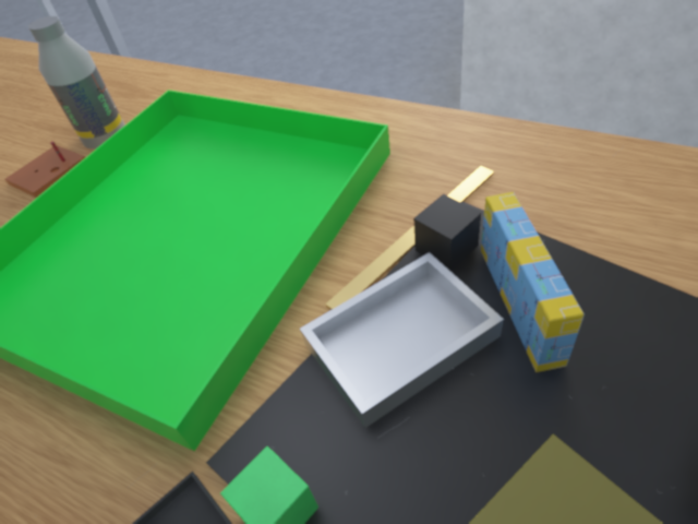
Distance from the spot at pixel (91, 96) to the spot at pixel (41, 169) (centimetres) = 9.8
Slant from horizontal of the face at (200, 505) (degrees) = 0
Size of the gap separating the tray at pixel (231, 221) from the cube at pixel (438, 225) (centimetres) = 7.3
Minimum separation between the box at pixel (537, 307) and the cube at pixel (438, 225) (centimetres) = 0.5
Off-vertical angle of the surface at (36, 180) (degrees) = 90
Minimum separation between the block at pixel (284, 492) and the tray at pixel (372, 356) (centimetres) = 5.4
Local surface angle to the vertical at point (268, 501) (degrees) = 90
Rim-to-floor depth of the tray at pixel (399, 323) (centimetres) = 1.4
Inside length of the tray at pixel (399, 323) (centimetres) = 10.4
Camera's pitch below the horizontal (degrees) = 47
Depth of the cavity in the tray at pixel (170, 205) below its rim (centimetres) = 3.2
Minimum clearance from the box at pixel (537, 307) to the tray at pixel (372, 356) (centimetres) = 1.2
